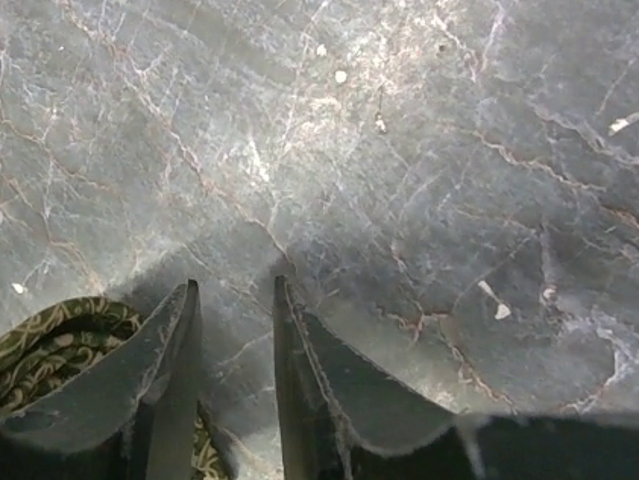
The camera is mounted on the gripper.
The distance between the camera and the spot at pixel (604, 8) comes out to 12 centimeters.
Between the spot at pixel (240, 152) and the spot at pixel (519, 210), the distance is 7 centimeters.
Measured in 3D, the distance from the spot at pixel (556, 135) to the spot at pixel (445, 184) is 2 centimeters.
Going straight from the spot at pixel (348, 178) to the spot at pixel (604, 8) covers 6 centimeters.
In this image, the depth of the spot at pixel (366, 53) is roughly 14 centimeters.
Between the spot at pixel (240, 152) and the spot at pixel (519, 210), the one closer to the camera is the spot at pixel (519, 210).
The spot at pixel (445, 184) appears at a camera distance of 14 centimeters.
